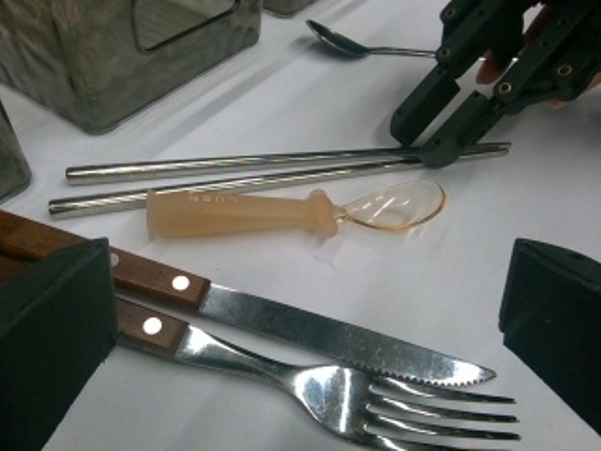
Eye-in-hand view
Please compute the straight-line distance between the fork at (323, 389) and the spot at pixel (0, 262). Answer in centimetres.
12 cm.
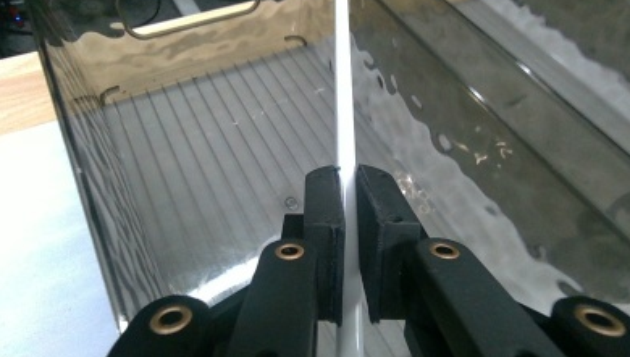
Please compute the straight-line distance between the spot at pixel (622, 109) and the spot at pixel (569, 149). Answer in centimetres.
16 cm.
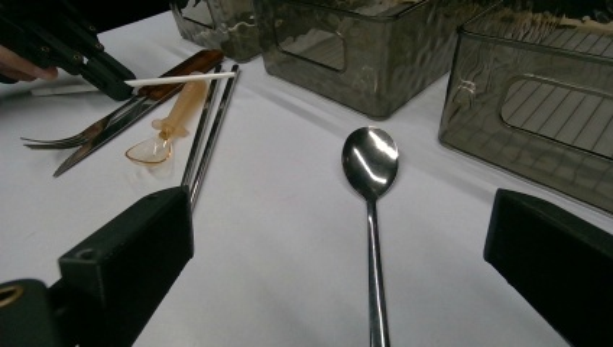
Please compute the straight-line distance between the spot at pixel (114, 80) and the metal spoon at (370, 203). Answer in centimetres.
27 cm.
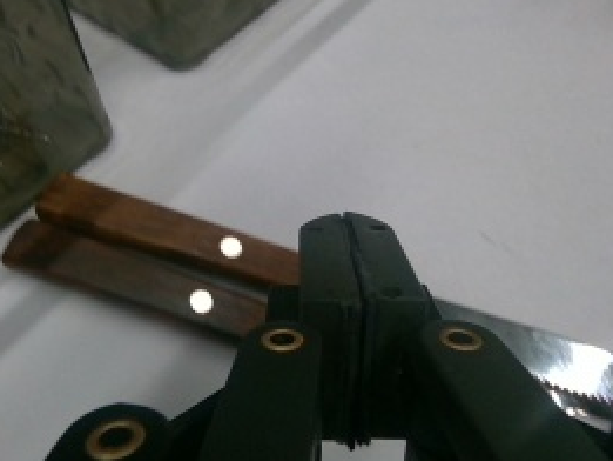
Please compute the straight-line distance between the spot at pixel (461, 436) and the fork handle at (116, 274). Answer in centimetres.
11 cm.
